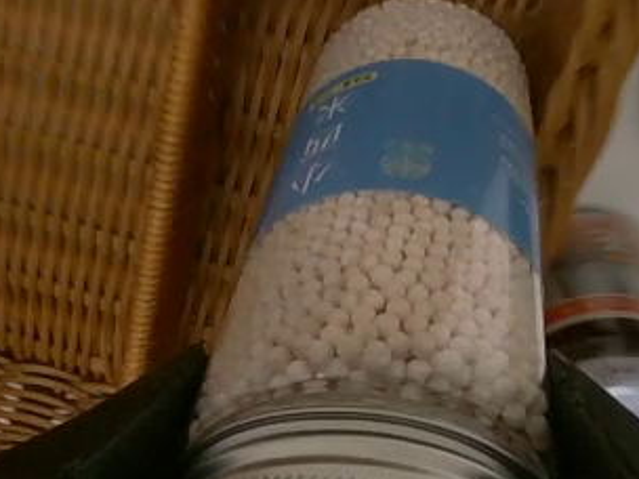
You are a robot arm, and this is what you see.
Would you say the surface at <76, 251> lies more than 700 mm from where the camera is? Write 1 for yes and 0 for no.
0
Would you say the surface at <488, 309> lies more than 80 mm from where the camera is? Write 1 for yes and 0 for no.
1
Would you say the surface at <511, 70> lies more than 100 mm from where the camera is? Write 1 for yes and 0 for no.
1
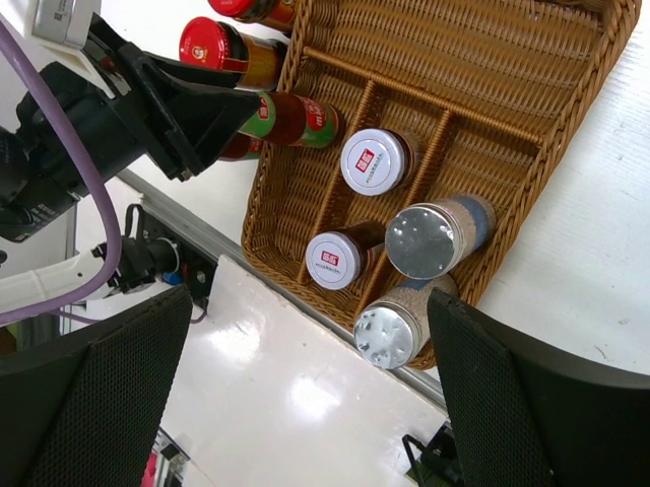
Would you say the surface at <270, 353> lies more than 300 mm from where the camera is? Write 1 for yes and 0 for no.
1
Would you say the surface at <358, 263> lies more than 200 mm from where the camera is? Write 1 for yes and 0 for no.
1
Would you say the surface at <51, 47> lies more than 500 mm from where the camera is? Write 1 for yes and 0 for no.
0
